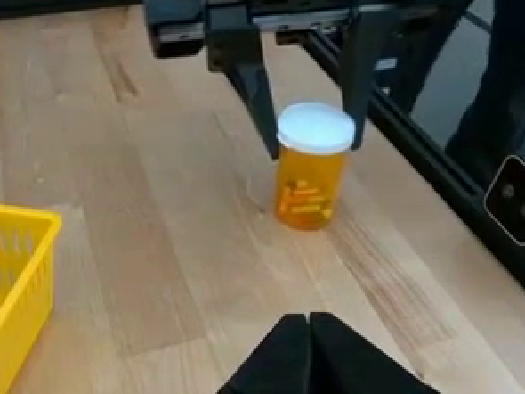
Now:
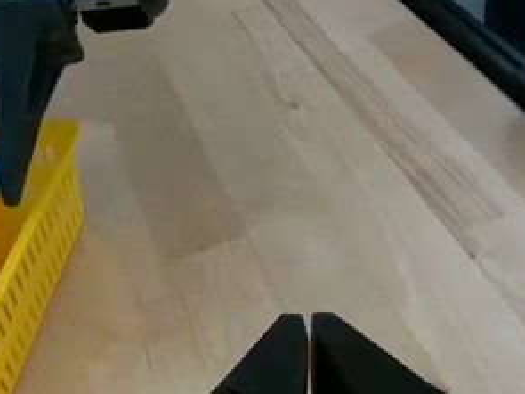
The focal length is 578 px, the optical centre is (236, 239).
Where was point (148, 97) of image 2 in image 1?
[122, 186]
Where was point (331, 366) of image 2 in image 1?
on the gripper
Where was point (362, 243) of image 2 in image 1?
hidden
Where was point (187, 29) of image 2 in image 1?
[167, 123]
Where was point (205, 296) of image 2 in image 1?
out of view
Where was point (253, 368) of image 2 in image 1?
on the gripper
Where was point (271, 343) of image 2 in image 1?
on the gripper
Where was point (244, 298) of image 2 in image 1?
out of view
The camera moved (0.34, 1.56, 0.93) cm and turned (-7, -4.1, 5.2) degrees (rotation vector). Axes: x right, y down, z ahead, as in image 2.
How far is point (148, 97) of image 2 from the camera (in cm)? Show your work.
Same point in image 1: (122, 186)
Lens distortion: small
Without the rotation = (122, 186) rotated by (7, 4.1, -5.2) degrees = (155, 124)
Parallax in y = 124 - 97 = 27 px
Pixels from centre = 124 - 239 = -115 px
Depth = (focal length × move down - pixels from centre × move ahead) / parallax = (578 × 1.56 - (-115) × 0.93) / 27 = (901.68 - (-106.95)) / 27 = 1008.63 / 27 = 37.4 cm
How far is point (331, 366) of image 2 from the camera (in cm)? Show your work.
Same point in image 1: it moves with the camera, so can't triangulate
Estimated depth ≈ 8.2 cm
